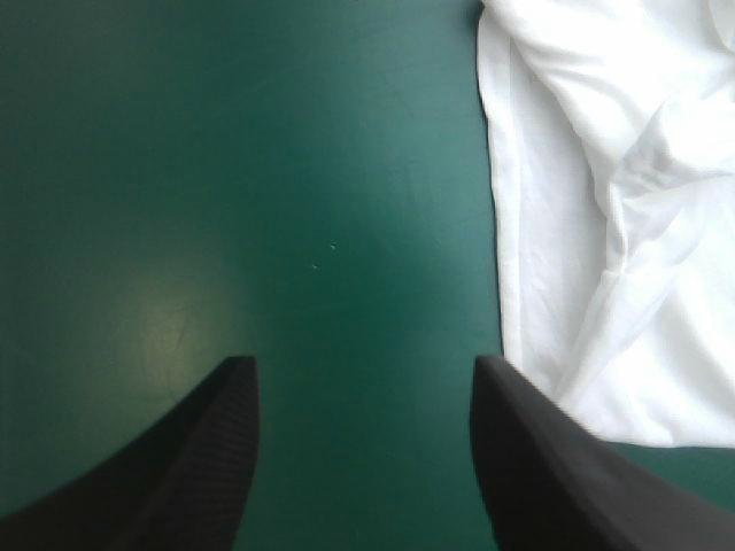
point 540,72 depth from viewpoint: 27 cm.
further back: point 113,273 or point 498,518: Point 113,273.
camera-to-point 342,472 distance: 29 cm.
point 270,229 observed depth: 28 cm.
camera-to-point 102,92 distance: 29 cm.
